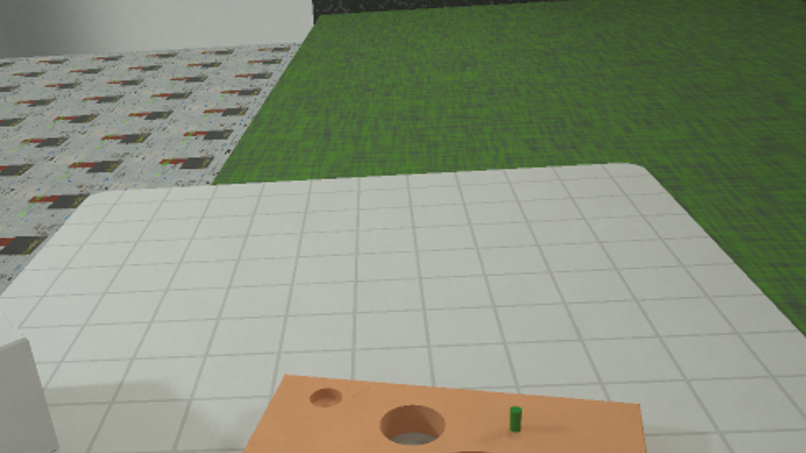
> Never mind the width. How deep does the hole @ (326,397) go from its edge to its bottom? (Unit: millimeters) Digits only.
4
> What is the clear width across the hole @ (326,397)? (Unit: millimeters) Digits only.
13
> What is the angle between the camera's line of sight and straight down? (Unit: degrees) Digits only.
67
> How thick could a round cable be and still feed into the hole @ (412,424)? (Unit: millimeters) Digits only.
23
